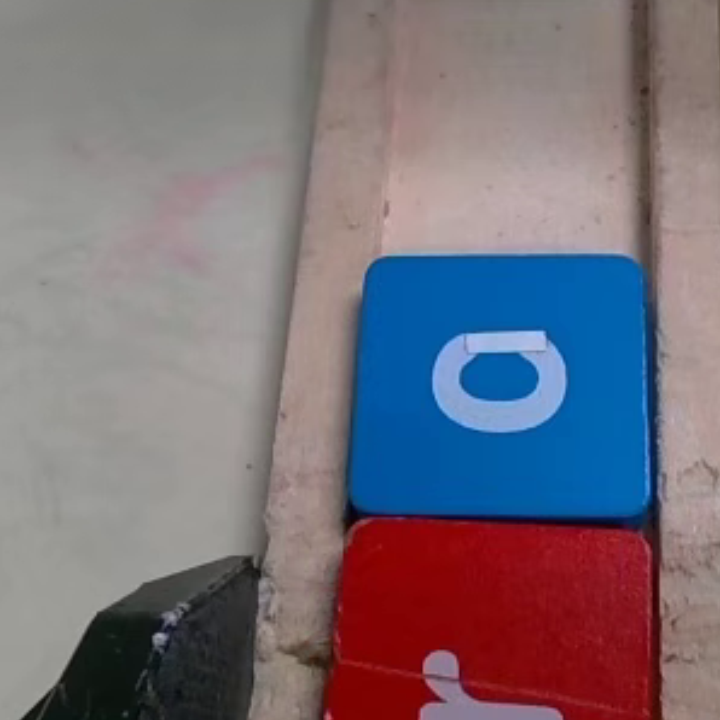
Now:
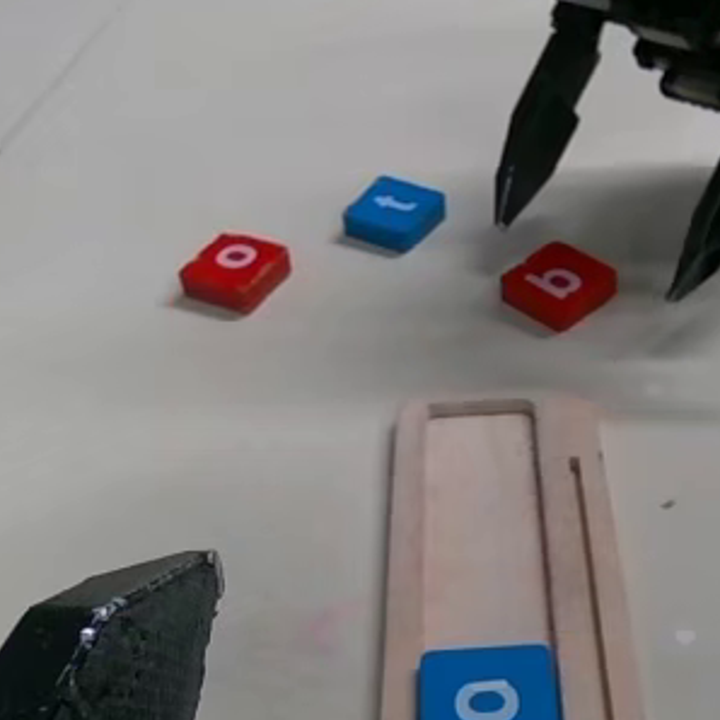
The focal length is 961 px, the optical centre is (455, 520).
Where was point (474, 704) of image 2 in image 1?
[473, 380]
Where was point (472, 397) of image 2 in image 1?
out of view
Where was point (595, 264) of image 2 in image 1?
out of view
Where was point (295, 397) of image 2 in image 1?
out of view
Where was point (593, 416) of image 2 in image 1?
out of view
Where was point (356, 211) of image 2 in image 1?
out of view
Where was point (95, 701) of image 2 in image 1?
on the gripper
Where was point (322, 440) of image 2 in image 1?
out of view
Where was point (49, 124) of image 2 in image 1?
out of view
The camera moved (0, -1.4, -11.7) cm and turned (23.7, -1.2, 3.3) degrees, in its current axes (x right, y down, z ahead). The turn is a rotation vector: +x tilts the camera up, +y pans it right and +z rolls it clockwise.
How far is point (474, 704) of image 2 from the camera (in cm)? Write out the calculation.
Same point in image 1: (473, 380)
Lens distortion: small
With the camera's turn undone = (473, 380) rotated by (-23.7, 1.2, -3.3) degrees = (498, 783)
Disparity in y = 783 - 704 = 79 px
Pixels from centre = 783 - 520 = 263 px
Depth = (focal length × move down - pixels from centre × move ahead) / disparity = (961 × (-1.4) - 263 × (-11.7)) / 79 = (-1345.4 - (-3077.1)) / 79 = 1731.7 / 79 = 21.9 cm
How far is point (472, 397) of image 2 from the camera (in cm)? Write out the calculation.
Same point in image 1: out of view, so can't triangulate
Depth ≈ 29.4 cm
